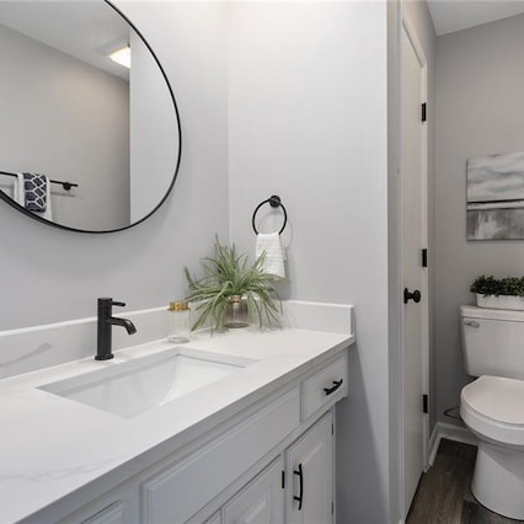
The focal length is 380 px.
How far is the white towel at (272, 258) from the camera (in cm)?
147.6
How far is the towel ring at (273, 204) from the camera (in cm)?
154.8
